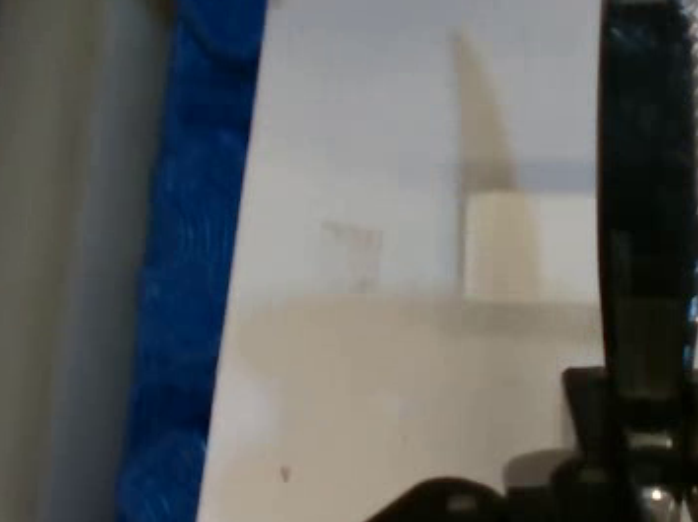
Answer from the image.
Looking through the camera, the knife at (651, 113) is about 16cm away.
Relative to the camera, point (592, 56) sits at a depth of 33cm.
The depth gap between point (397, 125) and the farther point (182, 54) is 27cm.
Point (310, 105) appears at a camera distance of 35cm.
